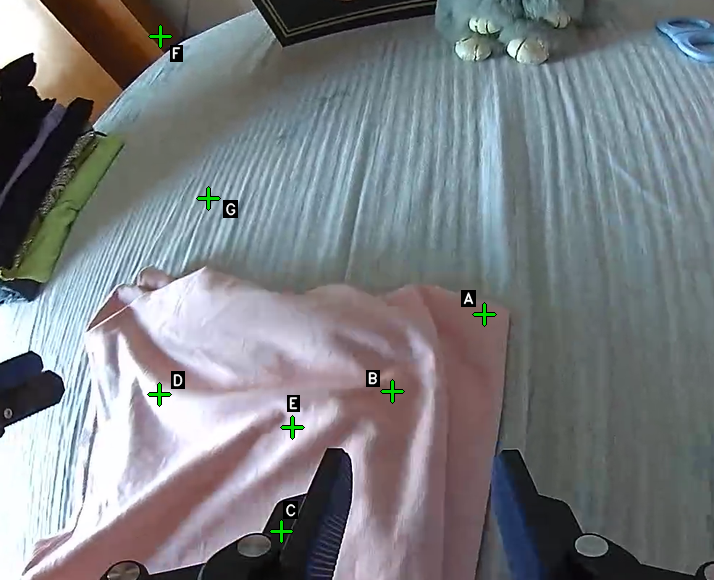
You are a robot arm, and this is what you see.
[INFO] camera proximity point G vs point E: point E
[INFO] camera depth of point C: 83 millimetres
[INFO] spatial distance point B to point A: 49 millimetres
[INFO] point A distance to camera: 174 millimetres
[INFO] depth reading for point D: 209 millimetres
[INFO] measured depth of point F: 721 millimetres
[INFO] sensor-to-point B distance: 162 millimetres
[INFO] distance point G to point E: 211 millimetres
